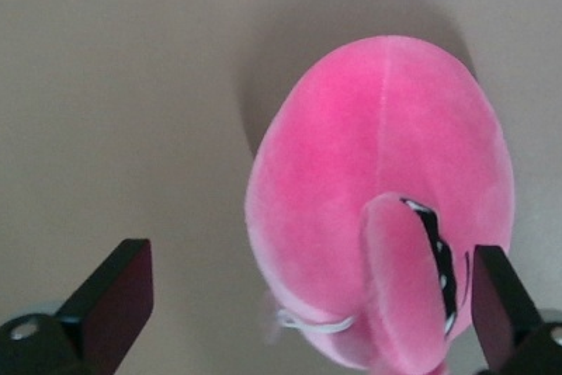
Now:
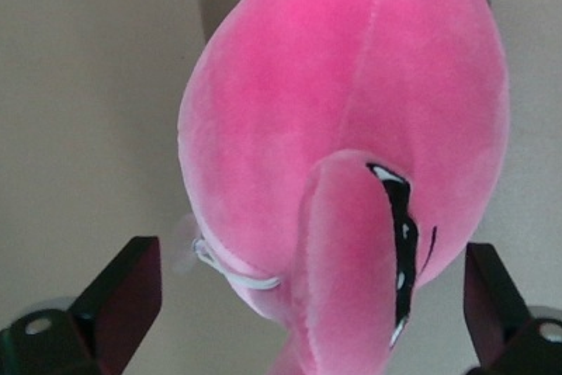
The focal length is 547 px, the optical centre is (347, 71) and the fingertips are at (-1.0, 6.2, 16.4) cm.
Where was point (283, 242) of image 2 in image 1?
[351, 284]
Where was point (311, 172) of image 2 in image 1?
[361, 213]
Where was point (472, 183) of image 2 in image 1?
[489, 212]
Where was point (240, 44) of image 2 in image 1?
[288, 140]
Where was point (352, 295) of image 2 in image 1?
[407, 283]
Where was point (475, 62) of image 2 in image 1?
[469, 118]
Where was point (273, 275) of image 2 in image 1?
[348, 316]
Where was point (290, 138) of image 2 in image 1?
[340, 200]
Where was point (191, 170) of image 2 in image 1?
[266, 248]
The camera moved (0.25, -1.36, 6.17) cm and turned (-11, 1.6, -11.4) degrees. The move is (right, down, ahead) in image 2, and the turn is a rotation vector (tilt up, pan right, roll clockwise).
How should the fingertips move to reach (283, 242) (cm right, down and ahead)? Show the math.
Match in image 1: (351, 284)
Lens distortion: small
With the camera's turn undone = (351, 284) rotated by (11, -1.6, 11.4) degrees = (306, 166)
Parallax in y = 166 − 242 = -76 px
Pixels from centre = 166 − 71 = 95 px
Depth = (focal length × move down − pixels from centre × move ahead) / parallax = (547 × (-1.36) − 95 × 6.17) / (-76) = (-743.92 − 586.15) / (-76) = -1330.07 / (-76) = 17.5 cm
Right of the camera = (x − centre x) × depth / focal length = (283 − 347) × 17.5 / 547 = -2.0 cm
Down from the camera = (y − centre y) × depth / focal length = (242 − 71) × 17.5 / 547 = 5.5 cm
From the fingertips = (right, down, depth) − fingertips = (-2.0, 5.5, 17.5) − (-1.0, 6.2, 16.4) = (-1.0, -0.7, 1.1) cm
Is that point where the fingertips would close? maybe
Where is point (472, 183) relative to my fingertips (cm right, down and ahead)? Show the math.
Match in image 1: (489, 212)
Lens distortion: small
With the camera's turn undone = (489, 212) rotated by (11, -1.6, 11.4) degrees = (449, 127)
Parallax in y = 127 − 183 = -56 px
Pixels from centre = 127 − 71 = 56 px
Depth = (focal length × move down − pixels from centre × move ahead) / parallax = (547 × (-1.36) − 56 × 6.17) / (-56) = (-743.92 − 345.52) / (-56) = -1089.44 / (-56) = 19.5 cm
Right of the camera = (x − centre x) × depth / focal length = (472 − 347) × 19.5 / 547 = 4.5 cm
Down from the camera = (y − centre y) × depth / focal length = (183 − 71) × 19.5 / 547 = 4.0 cm
From the fingertips = (right, down, depth) − fingertips = (4.5, 4.0, 19.5) − (-1.0, 6.2, 16.4) = (5.5, -2.2, 3.1) cm
Is that point where the fingertips would close? no
